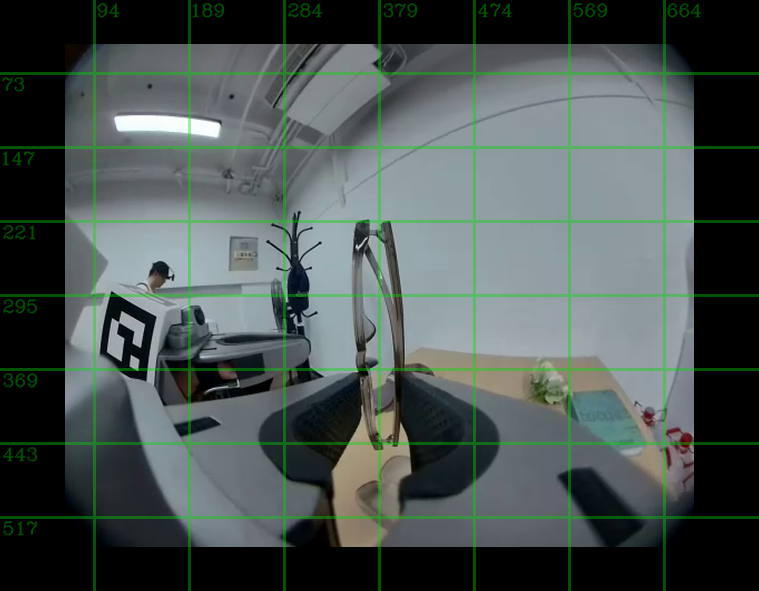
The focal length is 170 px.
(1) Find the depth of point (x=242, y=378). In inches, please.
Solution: ~4.2 inches
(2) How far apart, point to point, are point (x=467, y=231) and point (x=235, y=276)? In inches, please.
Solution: ~144.6 inches
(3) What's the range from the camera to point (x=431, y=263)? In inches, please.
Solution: ~45.4 inches
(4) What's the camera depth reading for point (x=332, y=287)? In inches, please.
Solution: ~80.5 inches
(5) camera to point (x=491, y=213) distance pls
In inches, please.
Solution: ~33.3 inches
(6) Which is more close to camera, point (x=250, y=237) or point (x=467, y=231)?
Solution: Point (x=467, y=231)
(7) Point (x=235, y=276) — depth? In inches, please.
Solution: ~103.0 inches
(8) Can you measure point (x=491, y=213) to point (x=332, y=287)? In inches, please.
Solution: ~70.1 inches
